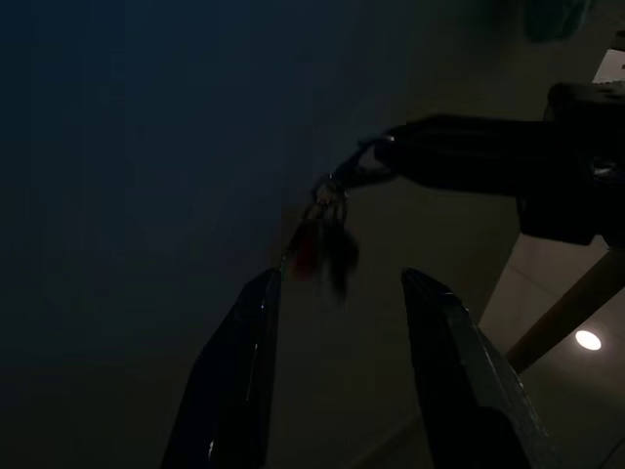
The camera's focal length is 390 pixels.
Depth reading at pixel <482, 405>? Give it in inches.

2.5 in

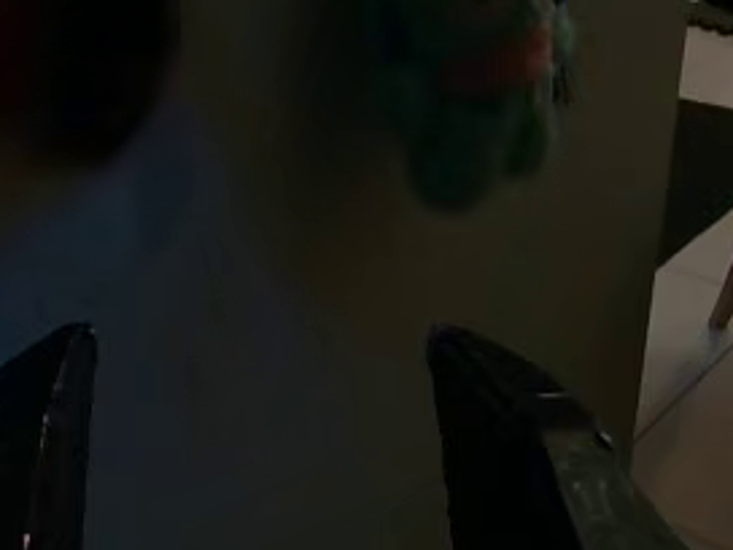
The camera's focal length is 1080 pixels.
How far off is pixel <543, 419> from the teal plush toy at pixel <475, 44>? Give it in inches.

9.0 in

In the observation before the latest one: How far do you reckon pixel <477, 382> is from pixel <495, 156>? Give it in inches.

4.3 in

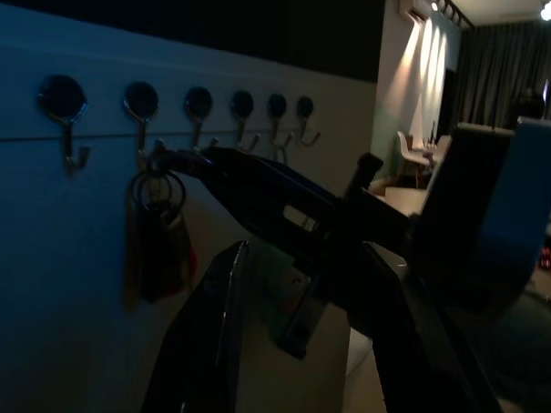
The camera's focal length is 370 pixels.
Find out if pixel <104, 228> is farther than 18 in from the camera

No

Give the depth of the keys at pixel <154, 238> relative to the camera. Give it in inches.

7.9 in

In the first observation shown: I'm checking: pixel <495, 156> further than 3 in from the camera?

Yes

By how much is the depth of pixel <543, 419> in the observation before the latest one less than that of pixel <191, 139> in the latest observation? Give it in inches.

5.9 in

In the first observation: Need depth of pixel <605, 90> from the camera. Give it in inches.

5.9 in

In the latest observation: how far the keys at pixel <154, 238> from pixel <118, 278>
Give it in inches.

1.6 in

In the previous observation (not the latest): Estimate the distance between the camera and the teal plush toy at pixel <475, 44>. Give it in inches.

12.0 in

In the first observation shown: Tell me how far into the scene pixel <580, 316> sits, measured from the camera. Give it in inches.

23.9 in

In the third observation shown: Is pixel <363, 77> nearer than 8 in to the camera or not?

No

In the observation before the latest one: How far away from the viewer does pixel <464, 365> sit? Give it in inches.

4.1 in

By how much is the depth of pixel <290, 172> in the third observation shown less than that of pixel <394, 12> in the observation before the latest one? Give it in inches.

4.9 in

